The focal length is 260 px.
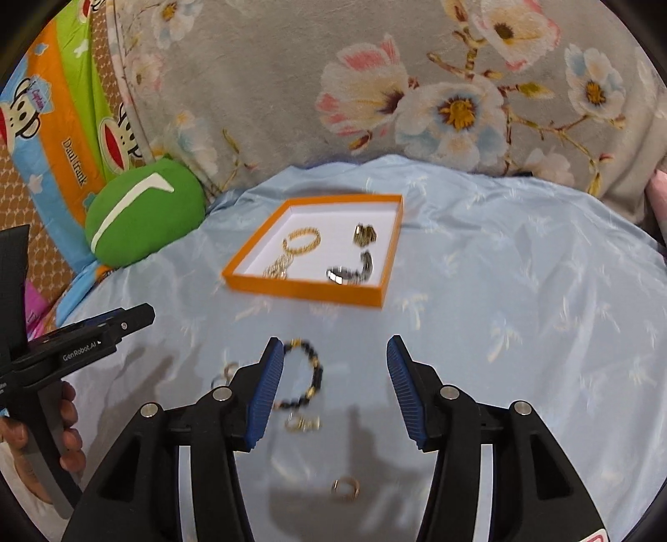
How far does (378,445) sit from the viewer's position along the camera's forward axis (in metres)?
0.154

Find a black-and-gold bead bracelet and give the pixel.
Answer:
(311, 375)

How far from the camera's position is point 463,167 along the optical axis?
1.395ft

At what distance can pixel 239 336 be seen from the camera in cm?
26.1

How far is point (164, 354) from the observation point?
0.819ft

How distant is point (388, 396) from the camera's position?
0.185 metres

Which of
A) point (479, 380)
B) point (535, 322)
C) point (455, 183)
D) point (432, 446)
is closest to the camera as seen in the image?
point (432, 446)

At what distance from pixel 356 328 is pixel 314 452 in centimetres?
12.4

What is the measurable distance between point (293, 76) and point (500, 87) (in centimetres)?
37.2

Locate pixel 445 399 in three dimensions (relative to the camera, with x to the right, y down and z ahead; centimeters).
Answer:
(3.6, 3.8, 7.2)

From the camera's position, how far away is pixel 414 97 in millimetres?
355

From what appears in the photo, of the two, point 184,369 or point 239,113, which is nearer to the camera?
point 184,369

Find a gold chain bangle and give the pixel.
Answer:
(302, 242)

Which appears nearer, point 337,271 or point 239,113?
point 337,271

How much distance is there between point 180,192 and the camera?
0.532 metres

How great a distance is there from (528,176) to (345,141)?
15.08 inches

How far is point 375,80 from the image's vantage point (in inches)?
13.48

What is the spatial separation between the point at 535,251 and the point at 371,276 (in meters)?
0.229

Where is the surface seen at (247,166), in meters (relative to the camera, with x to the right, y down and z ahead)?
(-0.206, -0.267, 0.539)
